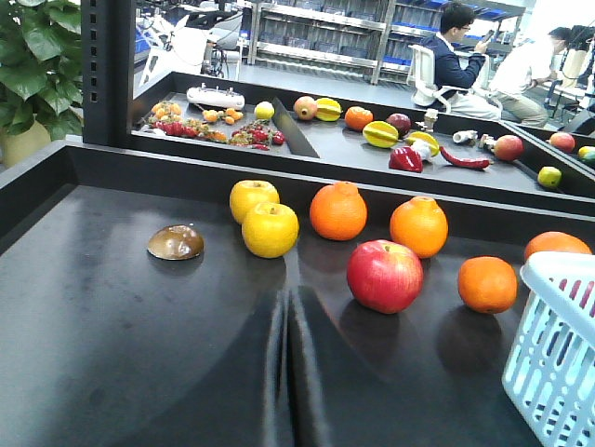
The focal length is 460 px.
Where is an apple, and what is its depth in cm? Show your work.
Position in the image: (385, 272)
Edge pixels: (348, 265), (421, 287)
Apparent size = sqrt((421 - 348)**2 + (287 - 265)**2) = 76 px
Real size ~ 9.3 cm
Depth = focal length * real size / apparent size = 460 * 9.3 / 76 = 56.3 cm
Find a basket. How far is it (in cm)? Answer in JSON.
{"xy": [548, 377], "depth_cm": 43.1}
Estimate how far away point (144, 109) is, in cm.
122.3
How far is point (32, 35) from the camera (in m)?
1.834
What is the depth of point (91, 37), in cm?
73.8
